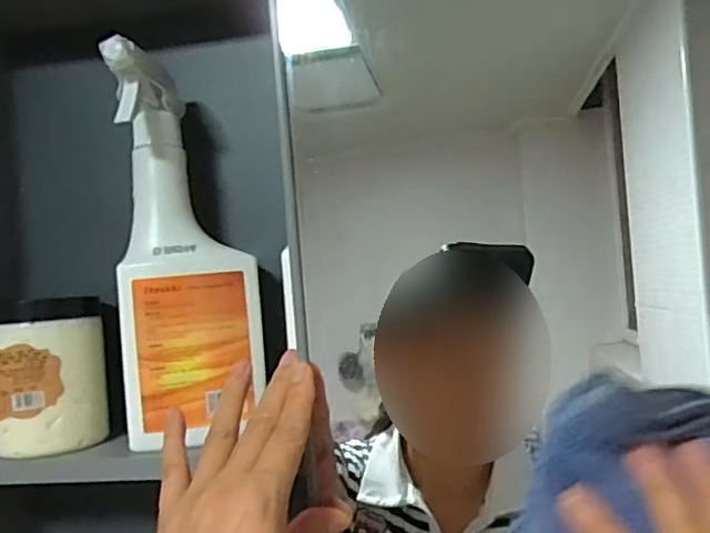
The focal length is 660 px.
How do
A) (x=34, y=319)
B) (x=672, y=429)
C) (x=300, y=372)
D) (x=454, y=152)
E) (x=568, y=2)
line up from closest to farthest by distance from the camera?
(x=672, y=429)
(x=300, y=372)
(x=34, y=319)
(x=568, y=2)
(x=454, y=152)

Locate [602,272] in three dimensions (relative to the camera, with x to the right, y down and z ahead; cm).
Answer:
(92.4, 2.3, 247.6)

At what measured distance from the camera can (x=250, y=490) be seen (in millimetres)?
308

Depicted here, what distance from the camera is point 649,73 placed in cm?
139.2

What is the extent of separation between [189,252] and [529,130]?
6.950 ft

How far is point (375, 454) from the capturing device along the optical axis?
0.849 metres

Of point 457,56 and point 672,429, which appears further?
point 457,56

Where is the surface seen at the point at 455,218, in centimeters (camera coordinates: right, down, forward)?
(37.9, -18.2, 251.2)

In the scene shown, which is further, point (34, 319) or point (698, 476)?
point (34, 319)

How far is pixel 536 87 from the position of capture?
2269 mm

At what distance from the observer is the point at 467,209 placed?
249.9cm

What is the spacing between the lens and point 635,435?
32.6 cm

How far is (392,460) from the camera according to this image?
0.842 metres

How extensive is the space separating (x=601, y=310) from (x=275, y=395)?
2351 mm

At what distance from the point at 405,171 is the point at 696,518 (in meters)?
2.132

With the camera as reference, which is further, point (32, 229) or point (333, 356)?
point (333, 356)

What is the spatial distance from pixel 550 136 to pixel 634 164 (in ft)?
2.674

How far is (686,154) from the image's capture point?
120.9 cm

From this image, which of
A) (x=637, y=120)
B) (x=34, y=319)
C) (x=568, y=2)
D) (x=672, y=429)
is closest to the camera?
(x=672, y=429)

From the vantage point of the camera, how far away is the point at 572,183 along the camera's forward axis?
2.413 metres

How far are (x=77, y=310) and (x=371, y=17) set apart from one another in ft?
5.888

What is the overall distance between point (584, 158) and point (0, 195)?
85.92 inches

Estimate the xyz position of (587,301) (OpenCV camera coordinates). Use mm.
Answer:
(879, 132, 2514)
